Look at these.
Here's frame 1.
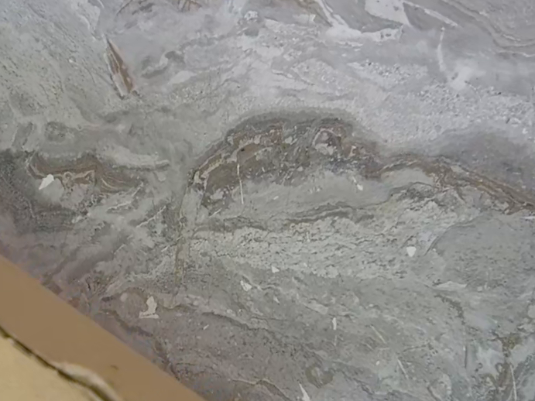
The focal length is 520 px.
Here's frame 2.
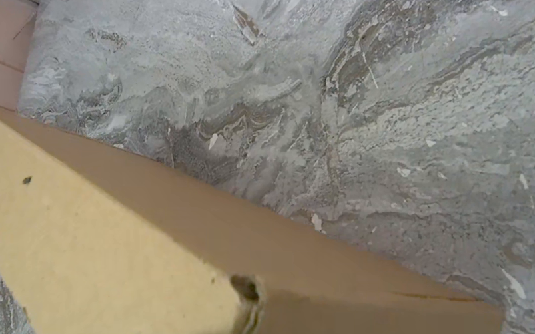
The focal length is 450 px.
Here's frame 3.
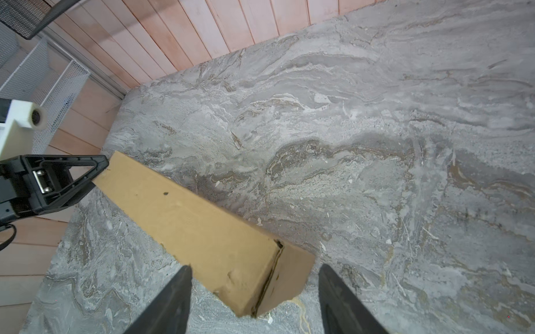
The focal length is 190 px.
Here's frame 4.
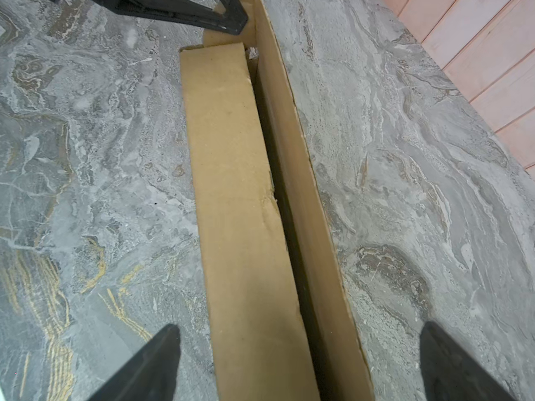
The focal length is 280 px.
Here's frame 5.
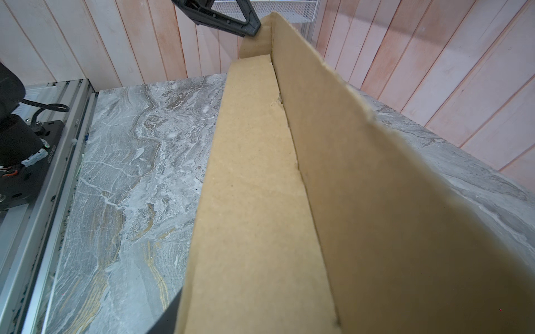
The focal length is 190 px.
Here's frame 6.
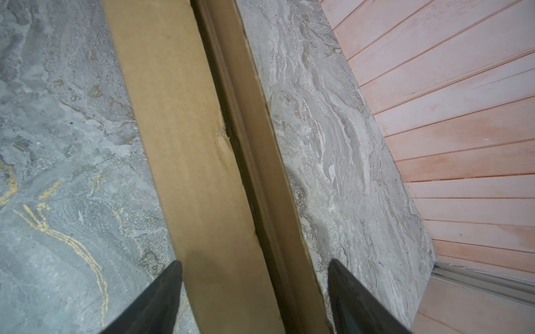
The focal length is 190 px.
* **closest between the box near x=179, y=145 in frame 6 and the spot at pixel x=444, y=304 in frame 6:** The box near x=179, y=145 in frame 6.
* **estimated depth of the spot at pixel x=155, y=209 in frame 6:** 24.3 cm.
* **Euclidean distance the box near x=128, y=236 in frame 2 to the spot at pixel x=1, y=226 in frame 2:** 9.8 cm.
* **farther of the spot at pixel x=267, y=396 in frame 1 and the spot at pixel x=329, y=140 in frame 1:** The spot at pixel x=329, y=140 in frame 1.
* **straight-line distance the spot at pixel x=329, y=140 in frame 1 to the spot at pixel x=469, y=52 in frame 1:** 10.0 cm.
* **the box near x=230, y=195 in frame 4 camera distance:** 17.2 cm.
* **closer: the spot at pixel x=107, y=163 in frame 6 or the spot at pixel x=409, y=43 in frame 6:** The spot at pixel x=107, y=163 in frame 6.
